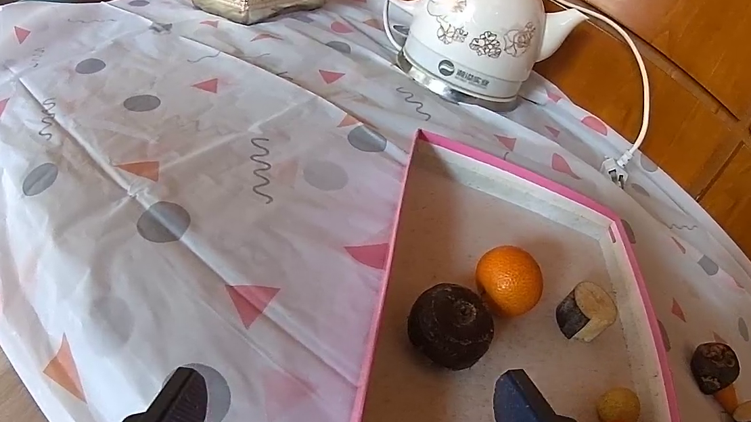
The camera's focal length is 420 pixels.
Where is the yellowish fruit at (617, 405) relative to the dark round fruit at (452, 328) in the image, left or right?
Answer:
right
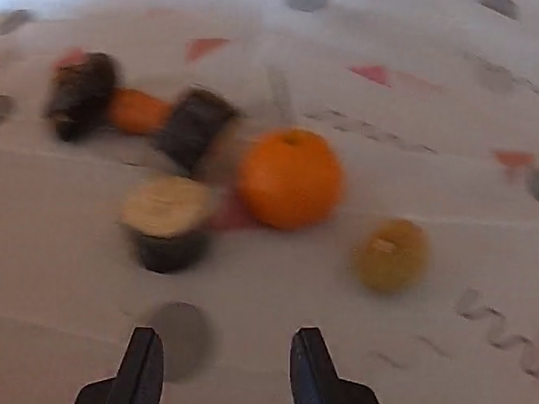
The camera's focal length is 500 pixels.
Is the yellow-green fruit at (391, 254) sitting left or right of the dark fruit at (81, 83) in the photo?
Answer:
right
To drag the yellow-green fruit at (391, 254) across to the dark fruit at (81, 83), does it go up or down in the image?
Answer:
up
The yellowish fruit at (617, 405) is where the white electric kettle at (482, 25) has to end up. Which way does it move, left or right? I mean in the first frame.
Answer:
right
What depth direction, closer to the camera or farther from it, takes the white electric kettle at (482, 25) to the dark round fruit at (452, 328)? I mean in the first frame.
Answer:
closer
